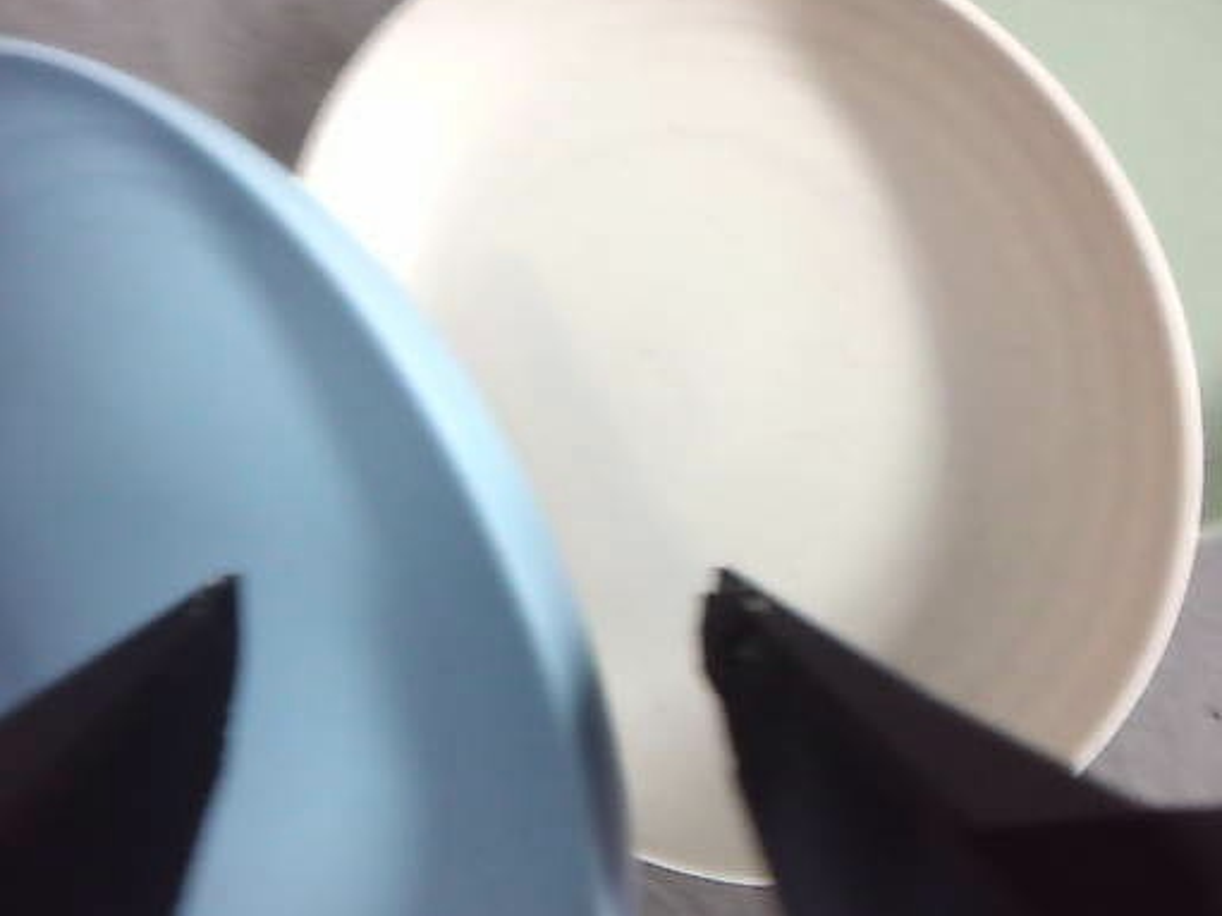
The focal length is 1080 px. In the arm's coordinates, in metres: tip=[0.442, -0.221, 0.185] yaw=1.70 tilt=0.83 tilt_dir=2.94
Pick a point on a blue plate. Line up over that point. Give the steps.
Blue plate: pixel (53, 412)
Where the gripper would land: (473, 608)
Error right in the image ≈ -0.055 m
Error up in the image ≈ 0.044 m
Image right, in the arm's axes = (cos(yaw), sin(yaw)) = (cos(1.70), sin(1.70)) = (-0.129, 0.992)
Image up, in the arm's axes = (-sin(yaw), cos(yaw)) = (-0.992, -0.129)
Move = error right * image right + error up * image up = -0.055 * (-0.129, 0.992) + 0.044 * (-0.992, -0.129) = (-0.037, -0.060) m
New position = tip + move = (0.442, -0.221) + (-0.037, -0.060) = (0.405, -0.281) m
Length of the move = sqrt((-0.037)^2 + (-0.060)^2) = 0.070 m
Lined up to begin with (within 0.02 m)? 0.070 >= 0.02, so no
